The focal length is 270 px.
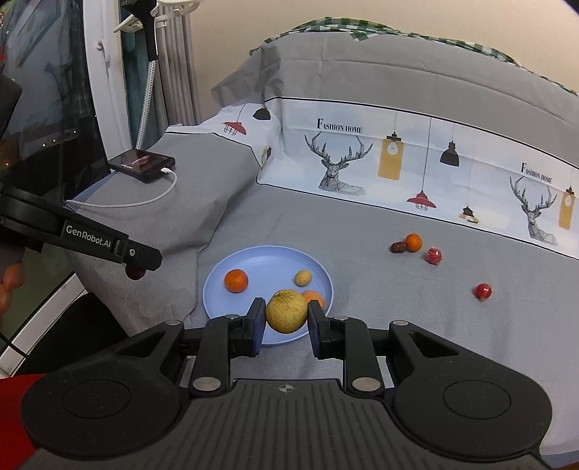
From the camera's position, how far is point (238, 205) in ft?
2.081

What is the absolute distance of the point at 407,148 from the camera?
655 millimetres

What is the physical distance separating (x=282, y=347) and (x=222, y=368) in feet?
1.017

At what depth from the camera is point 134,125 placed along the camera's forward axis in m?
0.887

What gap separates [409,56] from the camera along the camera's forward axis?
549 millimetres

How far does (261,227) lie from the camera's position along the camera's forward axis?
1.875 ft

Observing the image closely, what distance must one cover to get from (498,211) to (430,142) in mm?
274

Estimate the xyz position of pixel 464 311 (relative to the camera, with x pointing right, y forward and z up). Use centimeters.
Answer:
(30.0, 37.6, -11.6)

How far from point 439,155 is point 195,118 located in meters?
0.993

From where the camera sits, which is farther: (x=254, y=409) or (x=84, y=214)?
(x=84, y=214)

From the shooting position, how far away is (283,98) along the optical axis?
2.334 ft

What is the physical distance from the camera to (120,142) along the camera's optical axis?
985 millimetres

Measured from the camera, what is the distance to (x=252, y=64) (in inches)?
29.44

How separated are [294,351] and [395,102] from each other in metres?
0.656

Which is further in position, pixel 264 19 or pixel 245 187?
pixel 264 19

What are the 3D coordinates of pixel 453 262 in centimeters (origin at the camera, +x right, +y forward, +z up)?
(33.3, 46.9, -4.0)

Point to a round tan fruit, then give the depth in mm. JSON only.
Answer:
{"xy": [286, 311], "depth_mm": 126}

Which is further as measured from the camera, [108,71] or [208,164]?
[108,71]
